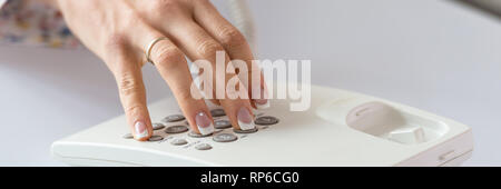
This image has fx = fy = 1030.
The white plastic casing length? -> about 0.203 m
How long is the curved slot on phone at (382,120), as best you can tell? -> about 0.066 m
